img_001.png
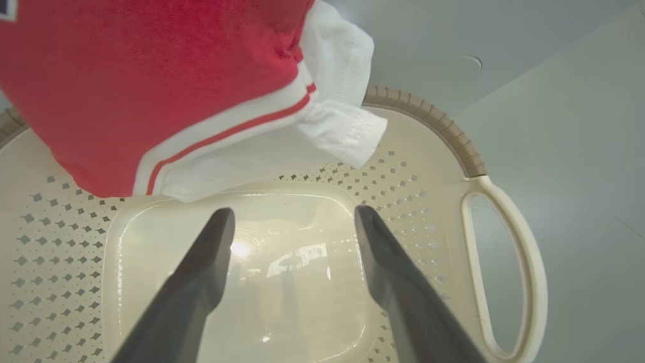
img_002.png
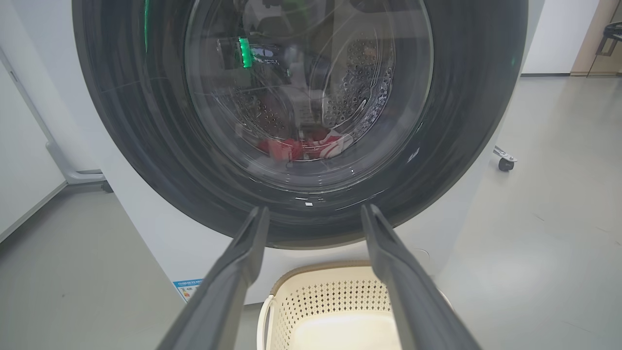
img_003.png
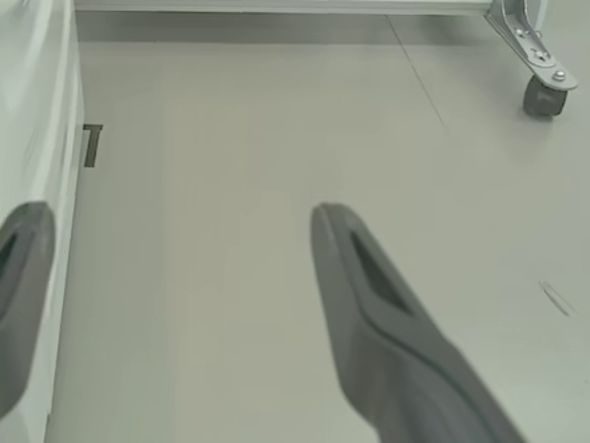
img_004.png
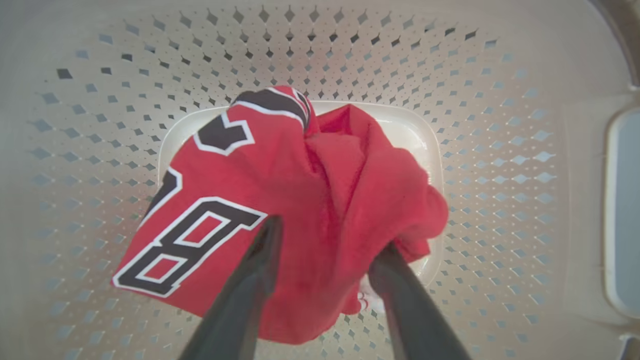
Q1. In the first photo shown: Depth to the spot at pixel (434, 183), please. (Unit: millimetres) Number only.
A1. 177

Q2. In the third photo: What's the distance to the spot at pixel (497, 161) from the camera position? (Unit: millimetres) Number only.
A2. 813

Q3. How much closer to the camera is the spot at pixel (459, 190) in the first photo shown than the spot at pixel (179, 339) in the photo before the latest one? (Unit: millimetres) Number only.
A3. 393

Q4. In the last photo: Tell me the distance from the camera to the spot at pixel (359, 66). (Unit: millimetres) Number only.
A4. 171

